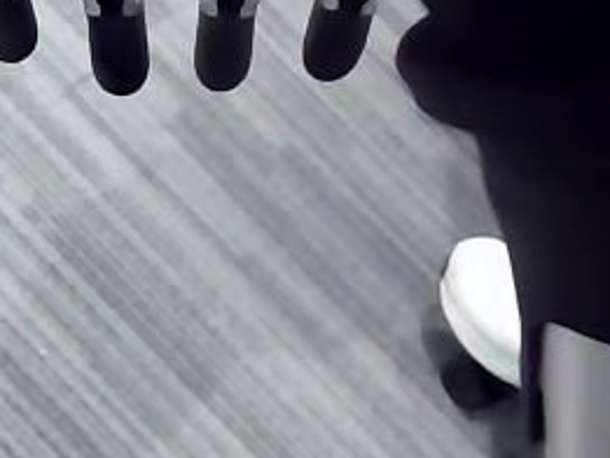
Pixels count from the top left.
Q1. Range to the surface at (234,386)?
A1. 25.6 inches

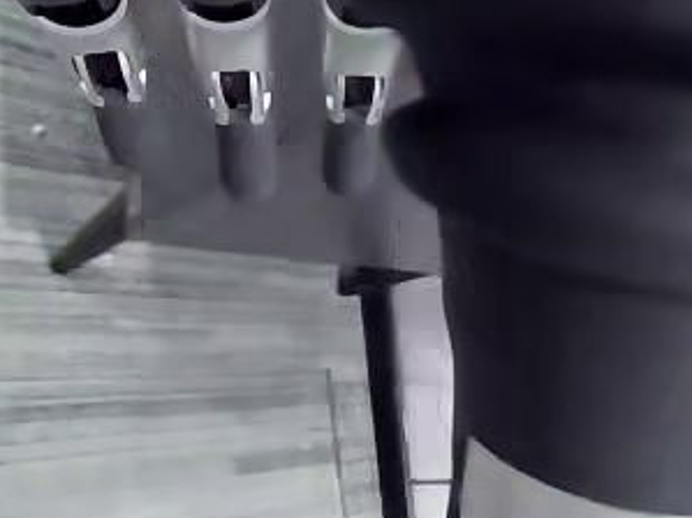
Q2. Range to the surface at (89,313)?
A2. 26.2 inches

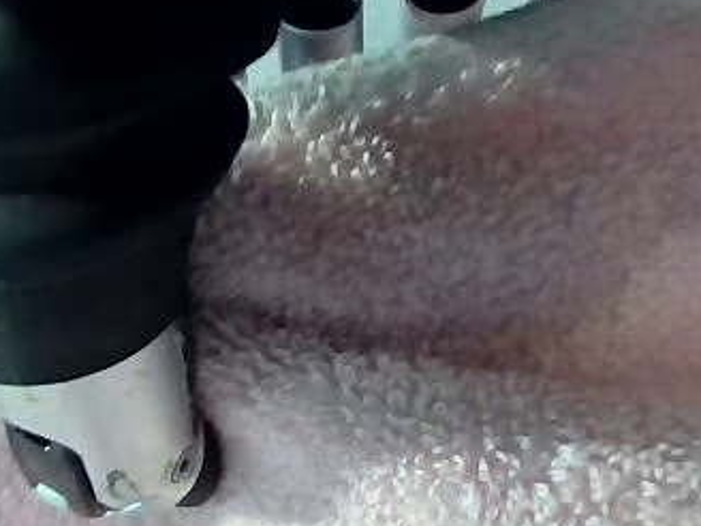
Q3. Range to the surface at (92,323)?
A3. 2.9 inches

